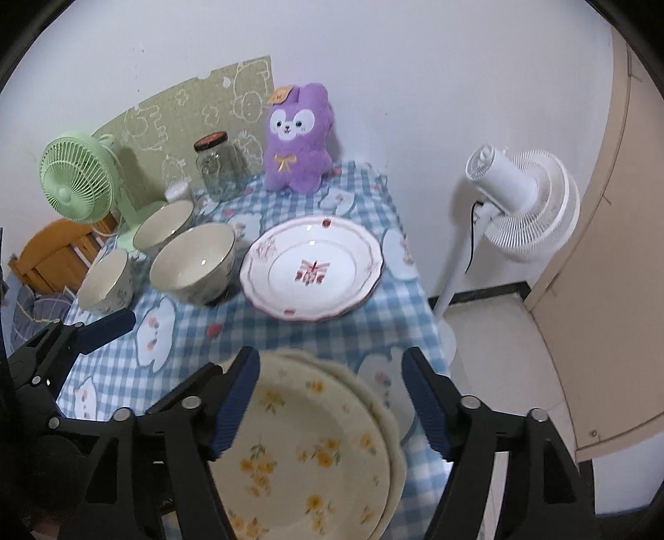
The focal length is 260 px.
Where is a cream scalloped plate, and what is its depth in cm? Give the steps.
Location: (312, 267)
Edge pixels: (241, 283), (381, 253)
Span in pixels = √((381 - 241)² + (283 - 253)²) = 143 px
Real span ≈ 17.3 cm
Distance = focal length × real span / span in pixels = 260 × 17.3 / 143 = 31.5 cm
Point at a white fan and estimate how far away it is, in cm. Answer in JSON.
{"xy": [529, 212], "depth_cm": 40.8}
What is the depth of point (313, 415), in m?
0.20
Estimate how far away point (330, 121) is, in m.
0.40
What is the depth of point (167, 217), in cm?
39.0
